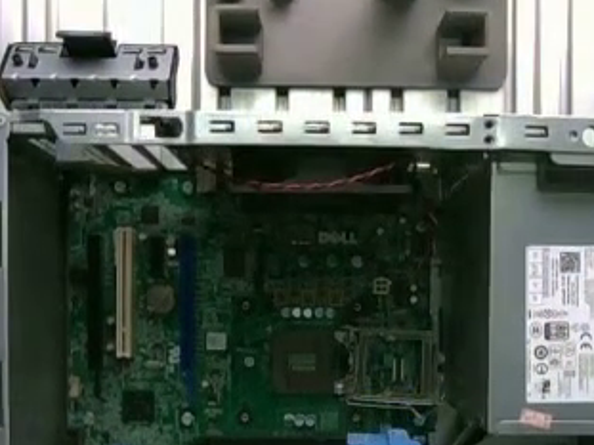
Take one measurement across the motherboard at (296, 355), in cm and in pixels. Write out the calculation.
Physical size ≈ 24.6 cm
Edge pixels: (69, 355), (436, 355)
Apparent size = 436 - 69 = 367 px
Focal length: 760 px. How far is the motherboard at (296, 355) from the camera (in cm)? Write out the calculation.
Distance from the camera = focal length × physical size / apparent size = 760 × 24.6 / 367 = 50.9 cm
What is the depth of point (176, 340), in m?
0.507
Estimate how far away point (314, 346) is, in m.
0.510
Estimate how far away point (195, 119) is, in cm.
35.1
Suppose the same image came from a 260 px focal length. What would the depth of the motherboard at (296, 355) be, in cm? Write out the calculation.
Distance from the camera = focal length × physical size / apparent size = 260 × 24.6 / 367 = 17.4 cm
